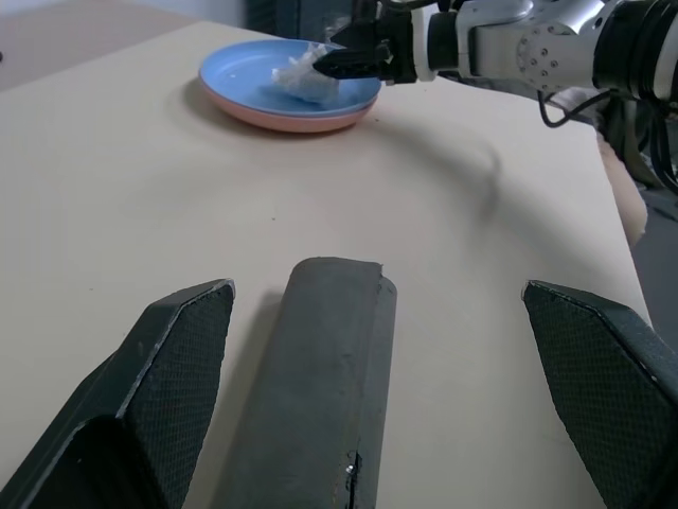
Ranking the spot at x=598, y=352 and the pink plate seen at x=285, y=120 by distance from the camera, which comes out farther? the pink plate seen at x=285, y=120
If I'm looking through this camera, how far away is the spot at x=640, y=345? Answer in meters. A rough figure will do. 0.07 meters
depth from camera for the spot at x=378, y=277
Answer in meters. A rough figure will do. 0.23 meters
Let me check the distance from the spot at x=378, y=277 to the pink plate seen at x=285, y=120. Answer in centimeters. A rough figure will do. 22 centimeters
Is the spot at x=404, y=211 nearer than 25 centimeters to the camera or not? nope
